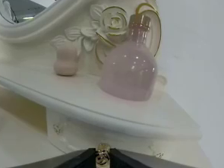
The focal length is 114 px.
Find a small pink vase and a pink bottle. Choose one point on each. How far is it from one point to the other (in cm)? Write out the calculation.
Small pink vase: pixel (66, 60), depth: about 18.3 cm
Pink bottle: pixel (129, 69), depth: about 13.8 cm
Offset in the image plane: about 9.7 cm
Depth offset = 18.3 - 13.8 = 4.5 cm
Straight-line distance = sqrt(offset in the image plane^2 + depth offset^2) = sqrt(9.7^2 + 4.5^2) = 10.7 cm
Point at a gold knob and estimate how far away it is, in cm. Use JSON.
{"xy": [102, 157], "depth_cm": 10.3}
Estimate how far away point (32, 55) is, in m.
0.249
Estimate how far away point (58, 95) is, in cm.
11.7
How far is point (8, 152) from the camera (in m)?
0.127
